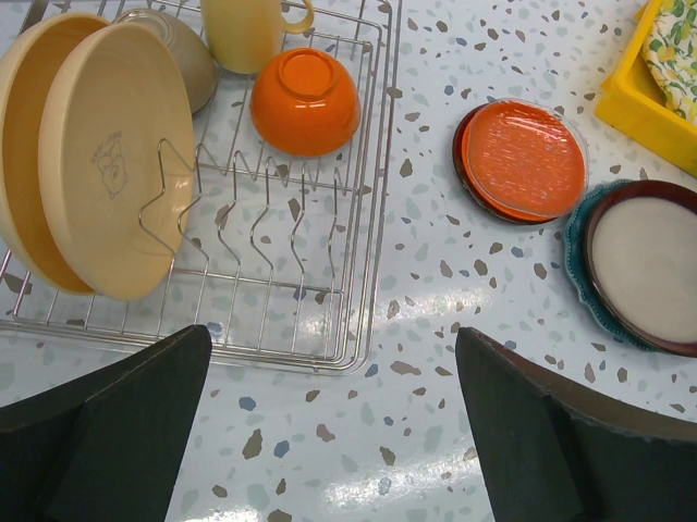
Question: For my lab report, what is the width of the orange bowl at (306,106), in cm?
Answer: Approx. 10.6 cm

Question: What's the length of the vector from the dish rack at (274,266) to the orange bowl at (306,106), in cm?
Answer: Approx. 15.8 cm

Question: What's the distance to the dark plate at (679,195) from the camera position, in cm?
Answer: Approx. 48.7 cm

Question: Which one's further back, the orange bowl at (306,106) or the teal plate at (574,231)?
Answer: The teal plate

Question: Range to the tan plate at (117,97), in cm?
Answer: Approx. 30.2 cm

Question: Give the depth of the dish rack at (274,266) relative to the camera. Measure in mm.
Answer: Approx. 427 mm

